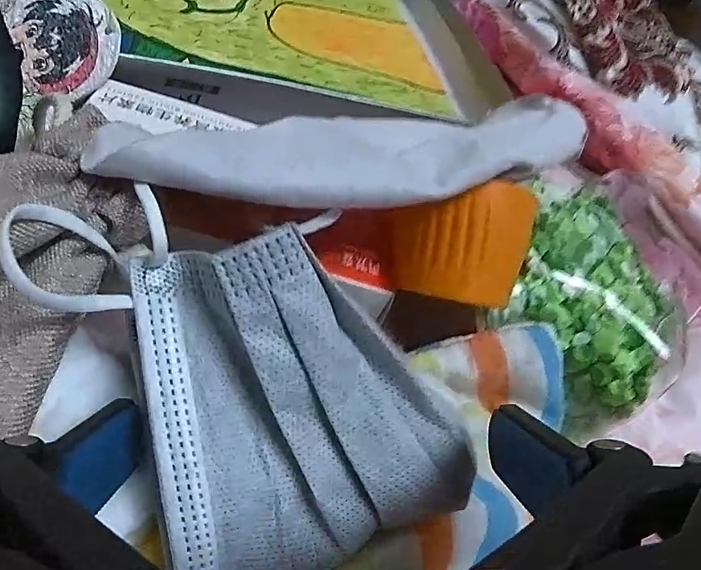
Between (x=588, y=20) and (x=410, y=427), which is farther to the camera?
(x=588, y=20)

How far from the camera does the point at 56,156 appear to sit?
133mm

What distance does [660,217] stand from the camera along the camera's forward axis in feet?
0.971

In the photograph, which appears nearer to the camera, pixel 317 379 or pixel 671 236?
pixel 317 379

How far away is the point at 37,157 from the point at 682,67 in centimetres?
48.1

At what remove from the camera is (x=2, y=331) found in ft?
0.374

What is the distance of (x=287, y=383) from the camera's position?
13.8cm

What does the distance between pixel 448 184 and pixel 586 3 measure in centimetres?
39.2

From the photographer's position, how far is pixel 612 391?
24.0cm

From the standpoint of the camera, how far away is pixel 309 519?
13.0cm

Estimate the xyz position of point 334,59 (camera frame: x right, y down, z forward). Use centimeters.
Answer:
(-0.9, -13.8, 35.3)

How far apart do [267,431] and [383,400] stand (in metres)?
0.029

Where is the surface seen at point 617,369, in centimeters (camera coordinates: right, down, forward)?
(11.5, 3.7, 24.0)

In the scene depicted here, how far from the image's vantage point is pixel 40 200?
123 millimetres

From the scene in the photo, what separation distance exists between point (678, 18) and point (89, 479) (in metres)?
0.602

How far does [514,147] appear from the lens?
0.181 metres

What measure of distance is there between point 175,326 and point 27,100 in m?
0.129

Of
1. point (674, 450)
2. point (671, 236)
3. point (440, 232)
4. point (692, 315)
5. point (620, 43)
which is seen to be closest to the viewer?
point (440, 232)

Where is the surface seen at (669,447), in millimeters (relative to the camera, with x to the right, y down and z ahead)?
(159, 81, 262)

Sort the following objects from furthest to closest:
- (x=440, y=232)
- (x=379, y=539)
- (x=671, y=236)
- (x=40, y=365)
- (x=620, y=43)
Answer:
(x=620, y=43), (x=671, y=236), (x=440, y=232), (x=379, y=539), (x=40, y=365)

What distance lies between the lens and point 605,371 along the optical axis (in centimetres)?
24.1

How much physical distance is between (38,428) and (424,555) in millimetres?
100
